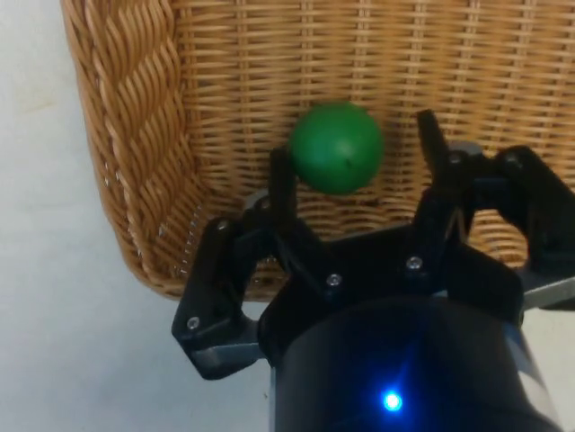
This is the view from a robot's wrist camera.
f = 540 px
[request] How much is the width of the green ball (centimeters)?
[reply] Approx. 4.0 centimeters.
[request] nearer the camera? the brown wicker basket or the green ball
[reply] The green ball.
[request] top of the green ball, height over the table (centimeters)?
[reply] Approx. 6.9 centimeters.
